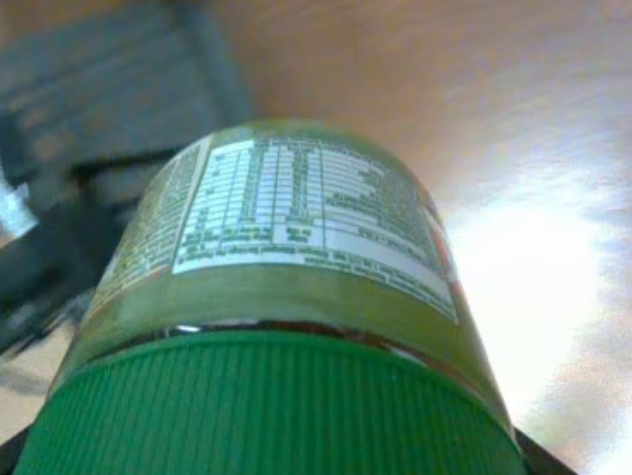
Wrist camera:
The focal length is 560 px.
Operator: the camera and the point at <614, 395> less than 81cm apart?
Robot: yep
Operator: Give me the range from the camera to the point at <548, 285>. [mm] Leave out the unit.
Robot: 328
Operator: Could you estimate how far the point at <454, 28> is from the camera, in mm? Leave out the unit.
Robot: 282
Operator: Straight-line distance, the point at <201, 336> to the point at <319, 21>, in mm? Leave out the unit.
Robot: 345
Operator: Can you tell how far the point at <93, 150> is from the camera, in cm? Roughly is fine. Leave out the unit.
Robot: 53
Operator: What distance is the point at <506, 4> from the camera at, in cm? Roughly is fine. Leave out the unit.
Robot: 25
